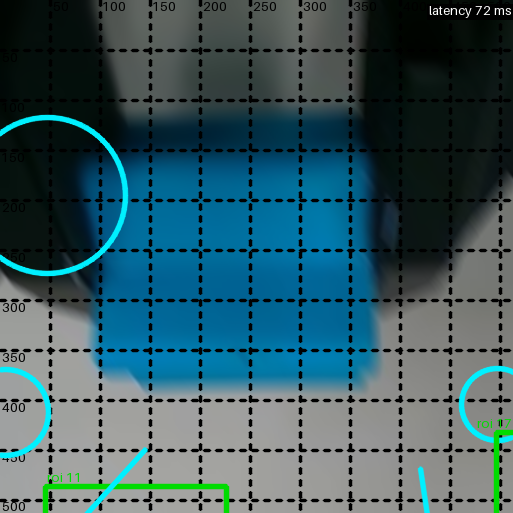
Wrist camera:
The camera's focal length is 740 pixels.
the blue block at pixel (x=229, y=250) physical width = 3 cm
